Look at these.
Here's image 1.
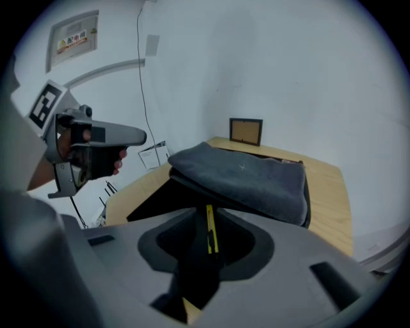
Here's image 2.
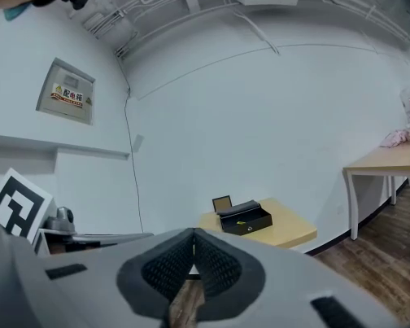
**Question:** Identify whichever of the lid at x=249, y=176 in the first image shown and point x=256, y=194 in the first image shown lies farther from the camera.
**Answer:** the lid at x=249, y=176 in the first image shown

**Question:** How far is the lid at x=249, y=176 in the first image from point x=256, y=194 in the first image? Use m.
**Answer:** roughly 0.036 m

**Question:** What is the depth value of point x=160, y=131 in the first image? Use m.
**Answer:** roughly 0.882 m

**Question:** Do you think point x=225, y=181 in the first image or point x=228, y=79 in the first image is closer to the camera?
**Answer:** point x=225, y=181 in the first image

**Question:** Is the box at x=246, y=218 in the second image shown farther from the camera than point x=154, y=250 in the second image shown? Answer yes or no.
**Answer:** yes

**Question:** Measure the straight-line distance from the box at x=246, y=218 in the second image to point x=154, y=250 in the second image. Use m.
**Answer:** roughly 0.682 m

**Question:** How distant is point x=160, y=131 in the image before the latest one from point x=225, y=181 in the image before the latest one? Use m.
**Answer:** roughly 0.936 m

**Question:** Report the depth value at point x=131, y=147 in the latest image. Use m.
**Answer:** roughly 1.130 m

